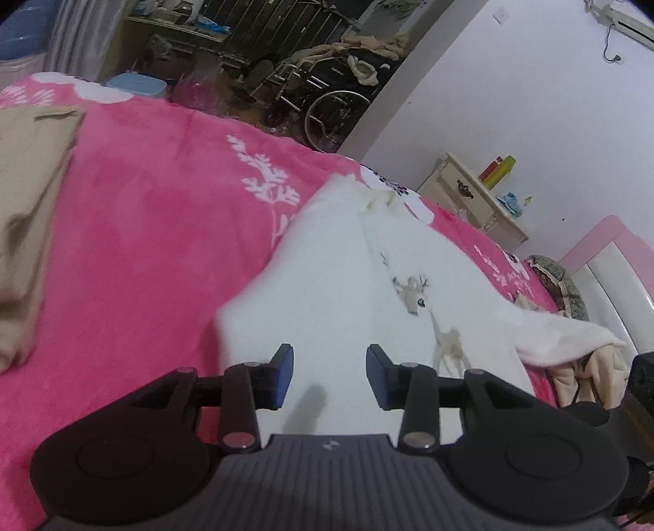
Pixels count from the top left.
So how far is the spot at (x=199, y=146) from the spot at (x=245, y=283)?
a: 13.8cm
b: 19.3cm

b

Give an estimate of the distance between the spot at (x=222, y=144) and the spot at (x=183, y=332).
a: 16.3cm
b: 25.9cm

b

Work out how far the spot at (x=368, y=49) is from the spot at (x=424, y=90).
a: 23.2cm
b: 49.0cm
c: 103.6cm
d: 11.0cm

b

